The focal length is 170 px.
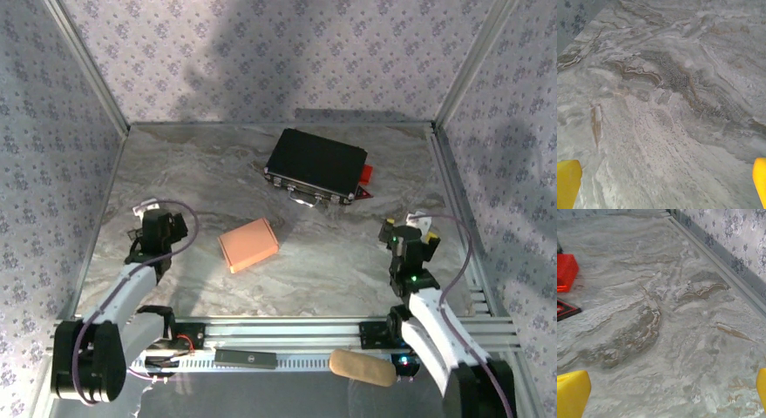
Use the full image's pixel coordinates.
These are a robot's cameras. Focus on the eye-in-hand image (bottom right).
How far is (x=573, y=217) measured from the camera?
0.460 m

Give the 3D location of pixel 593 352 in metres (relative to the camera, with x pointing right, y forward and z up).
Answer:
(-0.081, 0.207, -0.047)

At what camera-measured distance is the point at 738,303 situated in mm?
257

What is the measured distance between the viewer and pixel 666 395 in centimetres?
17.6

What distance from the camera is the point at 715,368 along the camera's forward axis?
0.193 metres

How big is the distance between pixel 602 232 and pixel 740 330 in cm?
35.6

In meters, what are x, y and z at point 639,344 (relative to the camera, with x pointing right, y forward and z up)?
(-0.028, 0.213, -0.039)

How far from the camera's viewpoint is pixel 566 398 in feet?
0.257

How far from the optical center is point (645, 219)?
43.5 cm

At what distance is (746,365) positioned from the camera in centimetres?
19.5

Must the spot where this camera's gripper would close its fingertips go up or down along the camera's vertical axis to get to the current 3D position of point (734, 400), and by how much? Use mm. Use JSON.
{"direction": "down", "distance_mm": 55}

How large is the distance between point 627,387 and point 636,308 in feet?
0.357

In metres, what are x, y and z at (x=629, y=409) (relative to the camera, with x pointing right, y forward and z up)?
(-0.031, 0.168, -0.095)

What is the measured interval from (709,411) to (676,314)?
0.413 feet

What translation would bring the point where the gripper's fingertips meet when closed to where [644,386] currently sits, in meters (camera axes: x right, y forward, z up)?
(-0.024, 0.089, -0.042)

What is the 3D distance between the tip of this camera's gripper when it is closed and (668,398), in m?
0.096

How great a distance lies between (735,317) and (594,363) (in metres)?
0.196

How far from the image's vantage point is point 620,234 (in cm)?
38.8

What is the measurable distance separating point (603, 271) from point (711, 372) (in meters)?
0.241

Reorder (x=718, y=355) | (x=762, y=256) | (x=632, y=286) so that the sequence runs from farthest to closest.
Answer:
(x=762, y=256) > (x=632, y=286) > (x=718, y=355)

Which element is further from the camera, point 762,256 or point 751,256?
point 751,256

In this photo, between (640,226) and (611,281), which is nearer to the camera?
(611,281)

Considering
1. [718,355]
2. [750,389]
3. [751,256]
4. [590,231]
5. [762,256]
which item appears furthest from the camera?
[590,231]

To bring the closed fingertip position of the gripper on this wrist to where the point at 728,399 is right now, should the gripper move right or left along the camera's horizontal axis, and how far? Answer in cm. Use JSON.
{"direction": "right", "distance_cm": 6.3}

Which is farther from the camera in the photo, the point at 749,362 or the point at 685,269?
the point at 685,269

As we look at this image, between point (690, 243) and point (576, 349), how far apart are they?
0.300 m

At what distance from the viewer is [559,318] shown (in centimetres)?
23.4
